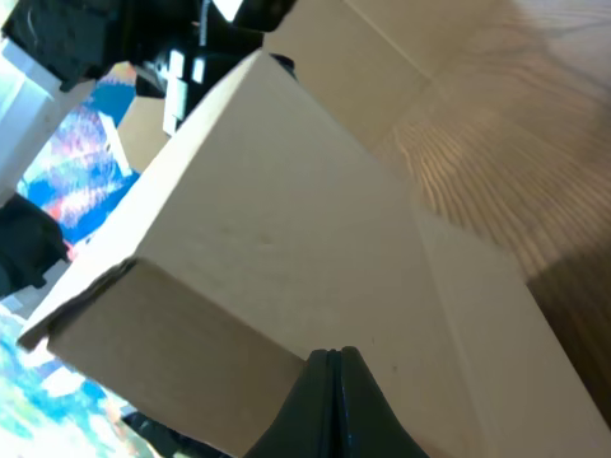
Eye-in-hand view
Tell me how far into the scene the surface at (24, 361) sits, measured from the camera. Approx. 52.3 in.
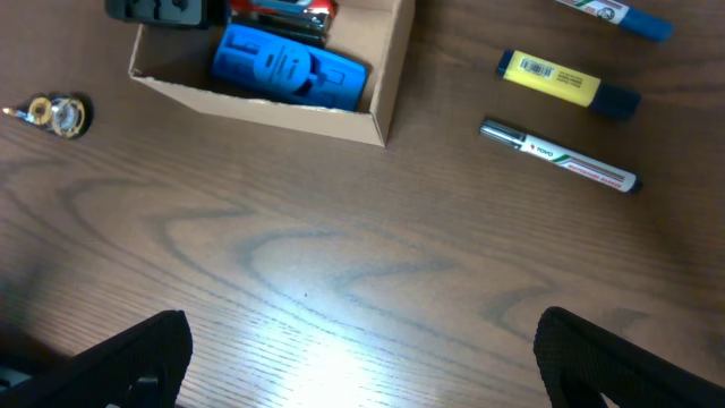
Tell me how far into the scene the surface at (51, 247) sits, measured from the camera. Approx. 15.0 in.
